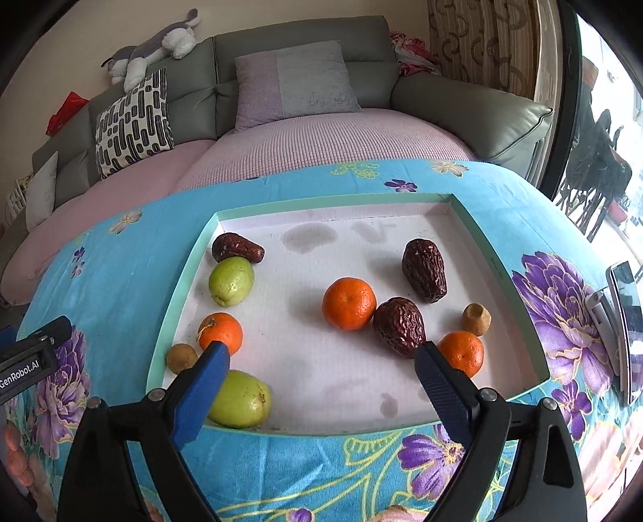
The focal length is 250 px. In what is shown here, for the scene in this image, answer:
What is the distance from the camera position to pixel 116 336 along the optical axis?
0.198 m

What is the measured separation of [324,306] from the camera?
0.178 meters

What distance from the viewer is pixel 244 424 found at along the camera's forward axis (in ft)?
0.405

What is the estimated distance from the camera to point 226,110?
2.499 ft

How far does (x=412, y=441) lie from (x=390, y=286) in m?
0.130

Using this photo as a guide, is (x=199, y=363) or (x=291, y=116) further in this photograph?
(x=291, y=116)

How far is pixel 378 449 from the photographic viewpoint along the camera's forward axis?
127mm

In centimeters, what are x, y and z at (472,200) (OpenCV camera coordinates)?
(22.0, -11.0, 29.5)

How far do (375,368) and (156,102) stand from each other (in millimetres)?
1092

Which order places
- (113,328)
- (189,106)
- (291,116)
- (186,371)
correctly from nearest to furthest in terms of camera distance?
(186,371) → (113,328) → (291,116) → (189,106)

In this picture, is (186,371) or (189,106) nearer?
(186,371)

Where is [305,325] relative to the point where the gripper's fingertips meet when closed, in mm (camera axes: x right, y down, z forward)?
(-13, 3, 65)

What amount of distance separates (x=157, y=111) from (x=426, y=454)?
113.4 cm

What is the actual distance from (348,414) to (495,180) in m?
0.445

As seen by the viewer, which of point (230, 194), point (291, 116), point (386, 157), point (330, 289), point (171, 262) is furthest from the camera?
point (291, 116)

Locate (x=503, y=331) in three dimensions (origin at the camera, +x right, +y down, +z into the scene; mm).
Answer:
(157, 47, 165)

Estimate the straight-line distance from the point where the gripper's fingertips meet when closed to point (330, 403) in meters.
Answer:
0.055

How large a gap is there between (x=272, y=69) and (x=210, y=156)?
16.04 inches

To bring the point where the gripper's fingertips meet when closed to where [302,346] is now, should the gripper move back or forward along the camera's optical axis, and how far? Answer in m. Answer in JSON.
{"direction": "forward", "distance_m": 0.053}

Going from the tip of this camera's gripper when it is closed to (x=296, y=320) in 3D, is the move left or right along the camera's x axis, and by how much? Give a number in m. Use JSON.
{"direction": "left", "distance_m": 0.021}

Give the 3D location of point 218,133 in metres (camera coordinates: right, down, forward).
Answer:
(-0.418, -0.590, 0.827)

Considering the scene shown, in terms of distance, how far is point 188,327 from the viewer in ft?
0.656

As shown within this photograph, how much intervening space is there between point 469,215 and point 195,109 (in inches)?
40.84

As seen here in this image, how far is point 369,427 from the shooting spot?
0.452ft

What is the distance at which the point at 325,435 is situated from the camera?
0.114 metres

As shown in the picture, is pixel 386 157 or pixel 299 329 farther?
pixel 386 157

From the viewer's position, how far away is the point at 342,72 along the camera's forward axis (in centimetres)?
61.8
